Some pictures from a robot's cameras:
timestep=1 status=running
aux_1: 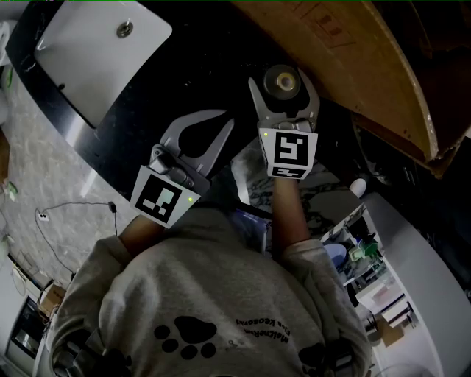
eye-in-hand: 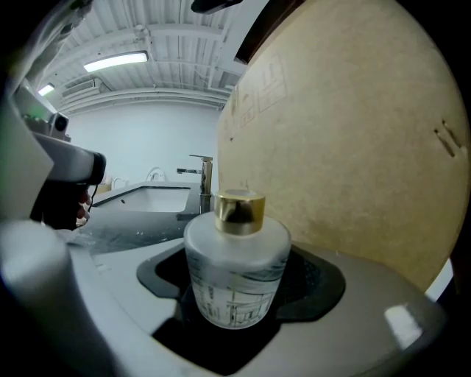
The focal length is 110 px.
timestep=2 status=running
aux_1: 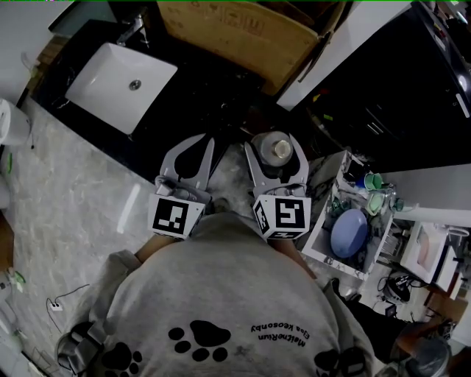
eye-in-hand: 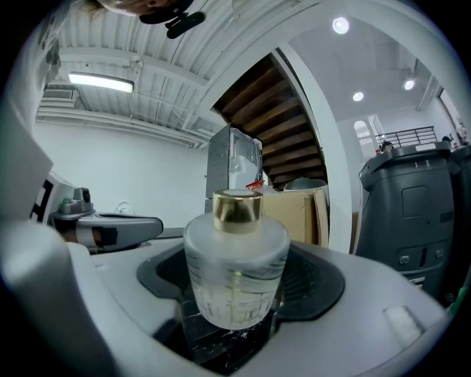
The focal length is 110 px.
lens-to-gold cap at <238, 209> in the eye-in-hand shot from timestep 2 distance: 57 millimeters
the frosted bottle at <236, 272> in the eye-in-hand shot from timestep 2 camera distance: 41 millimeters
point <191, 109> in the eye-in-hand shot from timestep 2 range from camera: 1566 millimeters
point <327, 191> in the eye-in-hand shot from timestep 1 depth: 67 millimeters
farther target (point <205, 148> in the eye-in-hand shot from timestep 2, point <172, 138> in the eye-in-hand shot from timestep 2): point <205, 148> in the eye-in-hand shot from timestep 2
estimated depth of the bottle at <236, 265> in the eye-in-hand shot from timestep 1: 57 millimeters
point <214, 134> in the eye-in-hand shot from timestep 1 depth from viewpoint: 2388 millimeters
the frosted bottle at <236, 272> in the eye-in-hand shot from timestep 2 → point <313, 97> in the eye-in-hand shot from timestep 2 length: 794 millimeters
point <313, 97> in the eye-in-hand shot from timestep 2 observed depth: 453 millimeters
